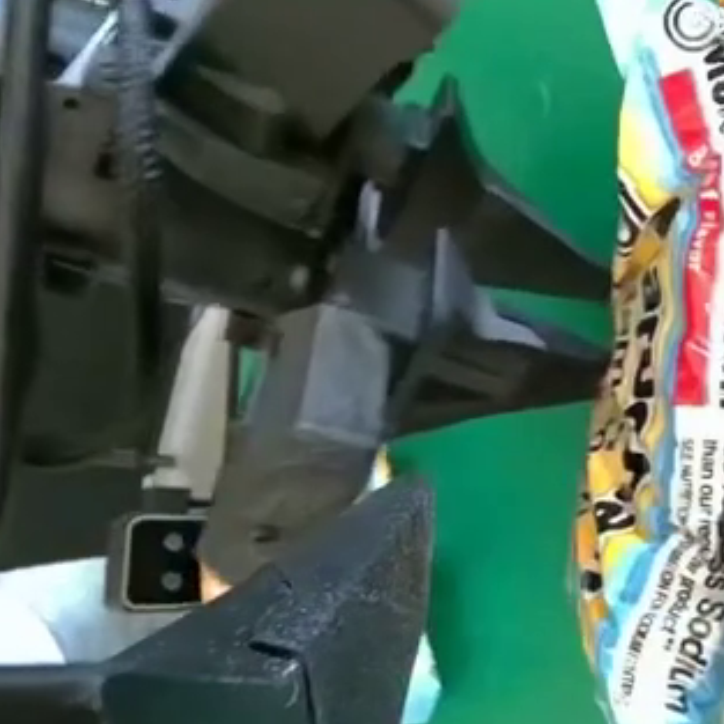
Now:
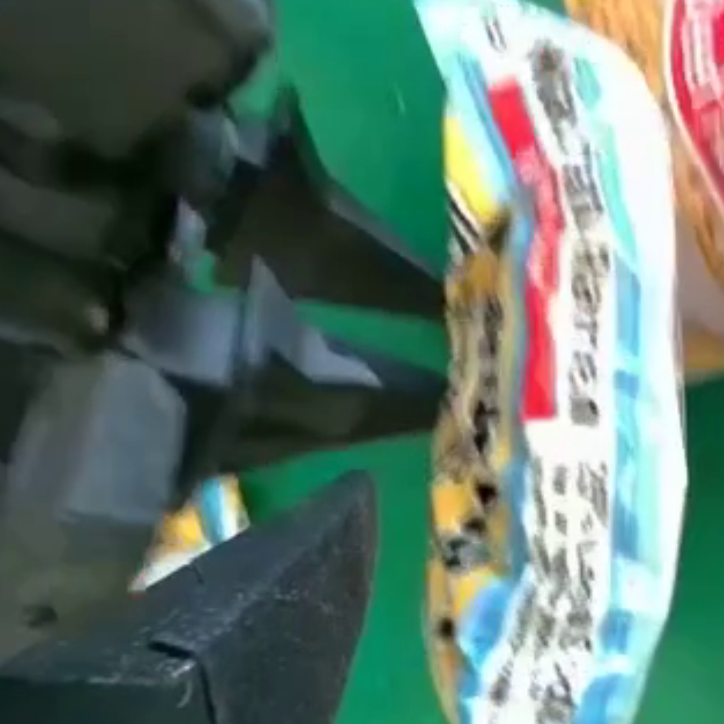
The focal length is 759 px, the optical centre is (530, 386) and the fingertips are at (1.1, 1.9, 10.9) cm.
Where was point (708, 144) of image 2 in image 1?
out of view
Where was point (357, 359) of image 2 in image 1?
[526, 326]
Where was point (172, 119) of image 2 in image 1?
[363, 101]
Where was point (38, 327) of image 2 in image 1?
[249, 293]
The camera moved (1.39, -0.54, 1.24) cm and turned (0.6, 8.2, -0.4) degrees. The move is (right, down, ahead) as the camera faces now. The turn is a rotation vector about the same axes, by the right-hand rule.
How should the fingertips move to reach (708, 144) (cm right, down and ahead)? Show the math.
In image 1: out of view, so can't triangulate
Depth ~ 15.3 cm
Right of the camera = (x - centre x) * depth / focal length = (708 - 530) * 15.3 / 759 = 3.6 cm
Down from the camera = (y - centre y) * depth / focal length = (144 - 386) * 15.3 / 759 = -4.9 cm
Offset = (right, down, depth) - fingertips = (3.6, -4.9, 15.3) - (1.1, 1.9, 10.9) = (2.5, -6.8, 4.4) cm
Is that point where the fingertips would close? no
